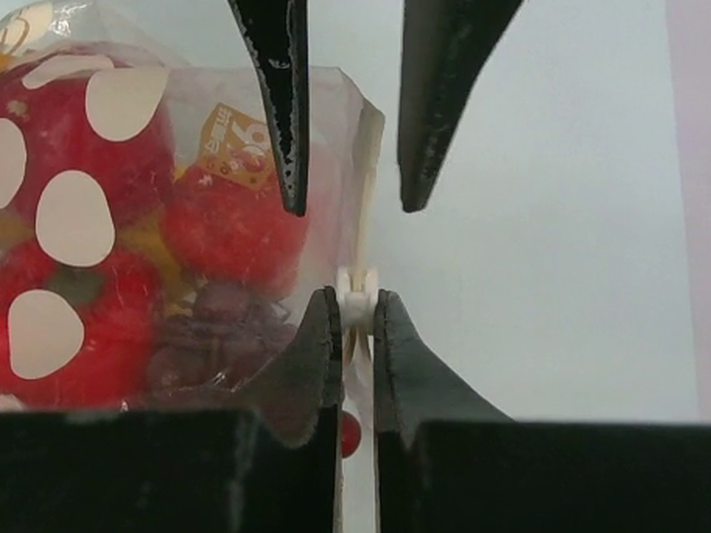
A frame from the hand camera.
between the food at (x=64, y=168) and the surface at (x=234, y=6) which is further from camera the food at (x=64, y=168)
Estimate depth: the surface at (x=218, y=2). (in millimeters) around 423 millimeters
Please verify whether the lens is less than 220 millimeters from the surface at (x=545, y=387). nope
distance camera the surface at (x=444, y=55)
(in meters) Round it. around 0.11 meters
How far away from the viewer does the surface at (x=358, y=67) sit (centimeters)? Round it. around 48 centimeters
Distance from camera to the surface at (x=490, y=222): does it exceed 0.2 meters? yep
